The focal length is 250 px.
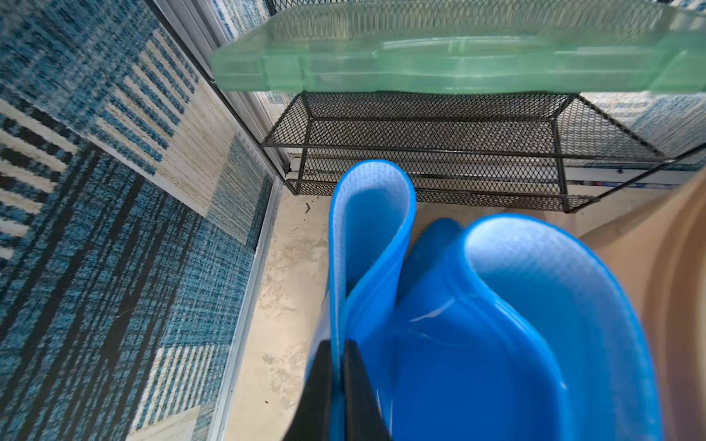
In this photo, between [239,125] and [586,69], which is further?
[239,125]

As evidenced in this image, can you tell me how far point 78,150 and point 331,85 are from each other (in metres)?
0.204

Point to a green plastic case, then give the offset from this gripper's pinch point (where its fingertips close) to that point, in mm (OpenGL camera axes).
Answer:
(459,56), offset (53, 117, -17)

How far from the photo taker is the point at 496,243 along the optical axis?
0.084 metres

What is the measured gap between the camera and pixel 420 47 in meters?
0.113

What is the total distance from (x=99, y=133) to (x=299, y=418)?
25.8cm

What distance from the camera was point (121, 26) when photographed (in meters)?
0.211

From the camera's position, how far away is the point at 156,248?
10.11 inches

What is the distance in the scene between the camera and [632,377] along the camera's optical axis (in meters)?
0.068

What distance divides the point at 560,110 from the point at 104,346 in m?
0.526

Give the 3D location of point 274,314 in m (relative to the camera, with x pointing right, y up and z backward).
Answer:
(-0.096, -0.136, -0.356)

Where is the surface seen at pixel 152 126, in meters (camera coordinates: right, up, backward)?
(-0.188, 0.082, -0.246)

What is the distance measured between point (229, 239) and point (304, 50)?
31.4cm

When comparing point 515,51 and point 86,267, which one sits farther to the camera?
point 86,267

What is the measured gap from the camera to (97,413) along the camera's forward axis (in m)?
0.210

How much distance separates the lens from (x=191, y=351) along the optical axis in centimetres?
31.0

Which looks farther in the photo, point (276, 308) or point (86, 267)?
point (276, 308)

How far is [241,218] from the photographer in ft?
1.322
